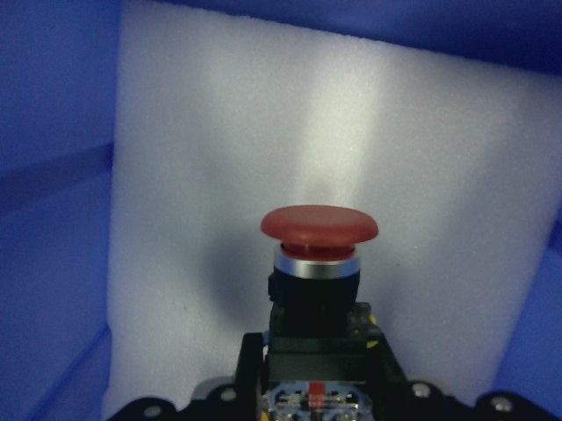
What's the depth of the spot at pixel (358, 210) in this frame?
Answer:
The camera is 16.2 cm from the spot at pixel (358, 210).
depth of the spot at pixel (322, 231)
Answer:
The camera is 12.9 cm from the spot at pixel (322, 231).
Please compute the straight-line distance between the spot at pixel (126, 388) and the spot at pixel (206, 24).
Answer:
Best guess: 16.3 cm.
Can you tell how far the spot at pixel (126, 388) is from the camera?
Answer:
The depth is 19.1 cm.
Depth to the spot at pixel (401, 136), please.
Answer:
15.4 cm.
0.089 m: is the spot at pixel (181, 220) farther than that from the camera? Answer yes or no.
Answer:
Yes
